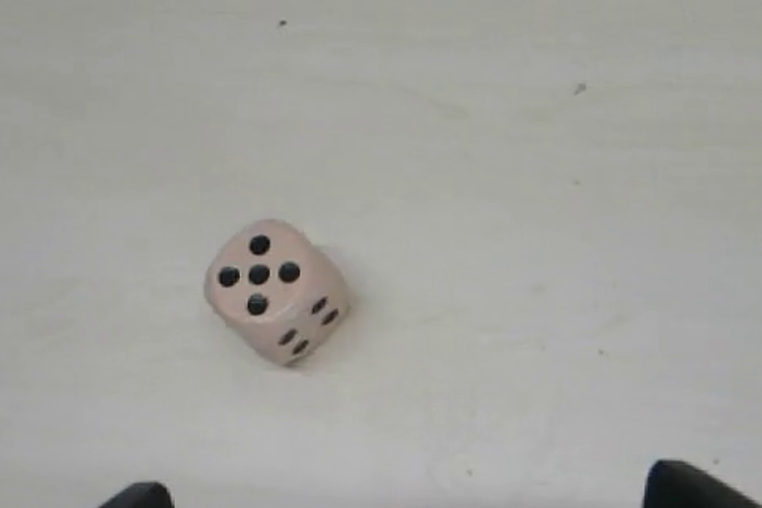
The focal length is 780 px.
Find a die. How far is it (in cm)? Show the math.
Pixel: (273, 286)
Edge pixels: (226, 243), (327, 337)
Size in the image = √((327 − 226)² + (337 − 243)²) = 138 px
Physical size ≈ 3.7 cm
Depth = focal length × physical size ÷ size in the image = 780 × 3.7 ÷ 138 = 20.9 cm
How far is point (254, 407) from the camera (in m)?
0.222
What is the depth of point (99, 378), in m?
0.233
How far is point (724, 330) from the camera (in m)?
0.204
